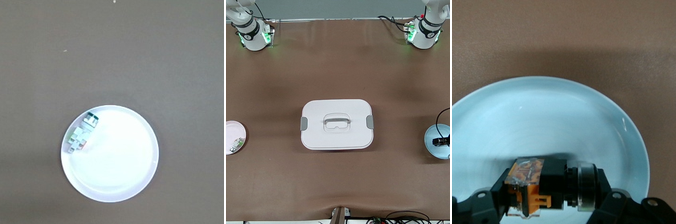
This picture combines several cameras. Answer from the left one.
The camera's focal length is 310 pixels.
Edge to edge, the pink plate @ x=125, y=166 spans 185 mm.
